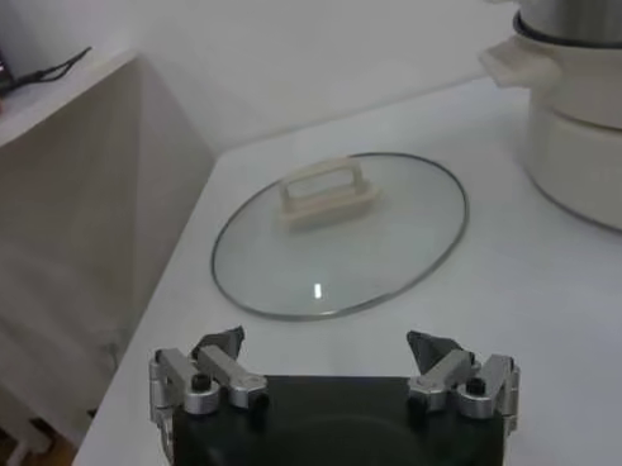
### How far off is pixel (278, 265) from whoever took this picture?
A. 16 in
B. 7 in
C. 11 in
A.

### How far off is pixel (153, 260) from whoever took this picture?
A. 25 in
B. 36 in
B.

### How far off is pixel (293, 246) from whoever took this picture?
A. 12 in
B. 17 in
B.

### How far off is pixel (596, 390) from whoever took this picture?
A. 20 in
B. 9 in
B.

